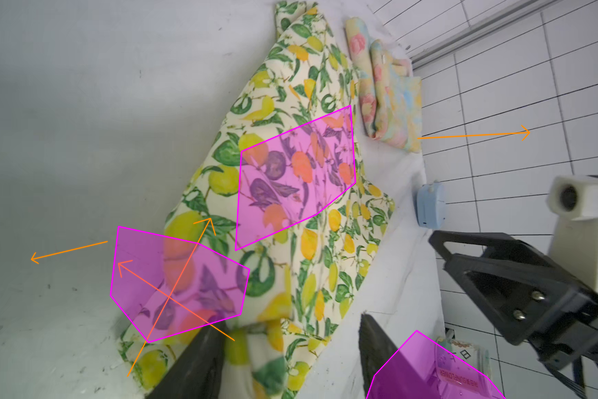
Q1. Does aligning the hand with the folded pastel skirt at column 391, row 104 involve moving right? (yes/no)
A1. yes

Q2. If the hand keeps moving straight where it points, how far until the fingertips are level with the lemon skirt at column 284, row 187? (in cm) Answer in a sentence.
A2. That'd be 7.4 cm.

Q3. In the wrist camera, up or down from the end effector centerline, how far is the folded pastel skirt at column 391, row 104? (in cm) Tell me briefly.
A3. Just 3.8 cm up.

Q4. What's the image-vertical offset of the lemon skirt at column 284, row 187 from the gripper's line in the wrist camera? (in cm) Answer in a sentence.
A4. I'd say 2.4 cm up.

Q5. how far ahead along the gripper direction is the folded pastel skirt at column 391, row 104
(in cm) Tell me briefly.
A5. 35.0 cm in the pointing direction.

